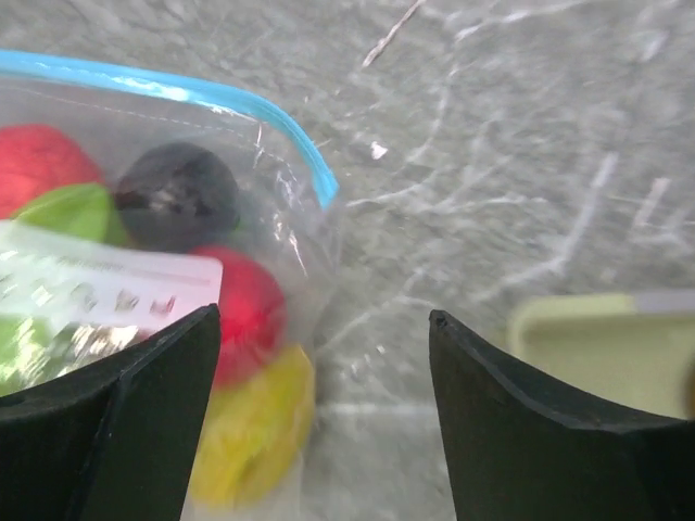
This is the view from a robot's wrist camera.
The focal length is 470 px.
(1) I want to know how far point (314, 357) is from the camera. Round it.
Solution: About 31 centimetres.
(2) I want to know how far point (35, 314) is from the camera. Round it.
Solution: About 19 centimetres.
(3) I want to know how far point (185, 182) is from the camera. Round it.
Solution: About 24 centimetres.
